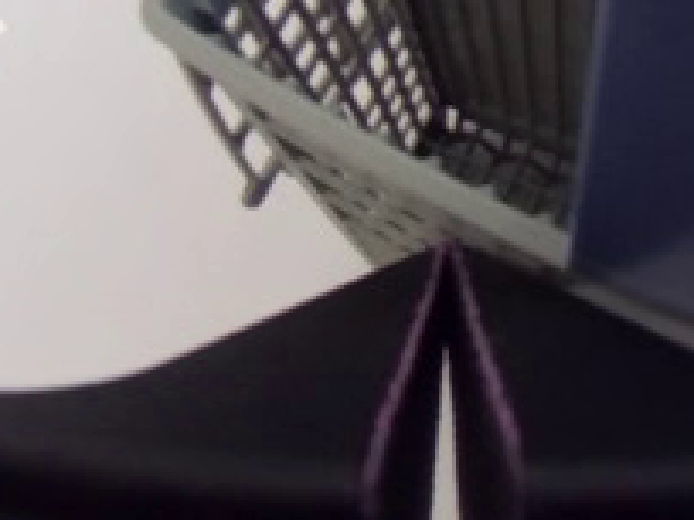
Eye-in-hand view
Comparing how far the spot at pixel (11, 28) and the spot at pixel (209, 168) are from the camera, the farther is the spot at pixel (11, 28).
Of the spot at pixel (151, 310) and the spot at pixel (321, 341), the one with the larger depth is the spot at pixel (151, 310).
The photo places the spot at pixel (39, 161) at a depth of 25 centimeters.
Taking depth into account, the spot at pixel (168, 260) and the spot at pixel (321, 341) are 16 centimeters apart.
